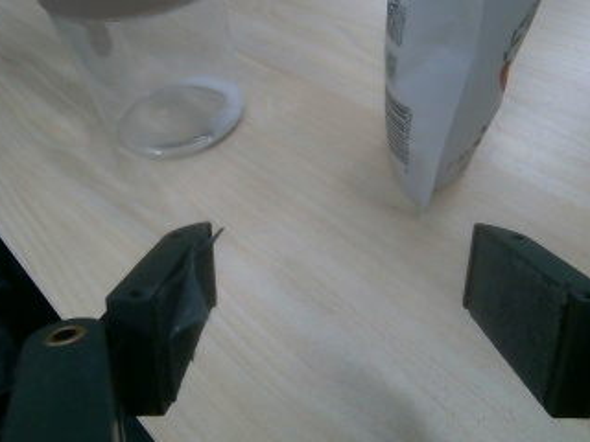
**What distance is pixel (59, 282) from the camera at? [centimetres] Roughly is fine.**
About 18 cm from the camera.

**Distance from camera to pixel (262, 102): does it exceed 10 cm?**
yes

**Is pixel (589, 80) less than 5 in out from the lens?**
no

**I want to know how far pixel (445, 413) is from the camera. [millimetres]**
128 mm or so.

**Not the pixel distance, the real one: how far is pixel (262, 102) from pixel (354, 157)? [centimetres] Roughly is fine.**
7 cm

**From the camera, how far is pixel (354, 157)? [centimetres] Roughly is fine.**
I'd say 21 cm.

